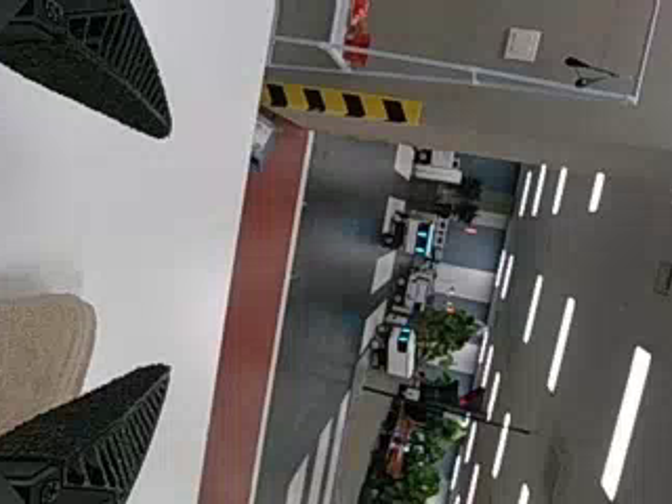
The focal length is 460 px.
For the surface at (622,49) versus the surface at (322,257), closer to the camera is the surface at (622,49).
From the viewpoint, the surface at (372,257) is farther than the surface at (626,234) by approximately 6ft.
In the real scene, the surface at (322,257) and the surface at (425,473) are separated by 28ft, point to point.
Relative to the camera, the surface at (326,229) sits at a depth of 13ft.
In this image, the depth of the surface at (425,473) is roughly 34ft.
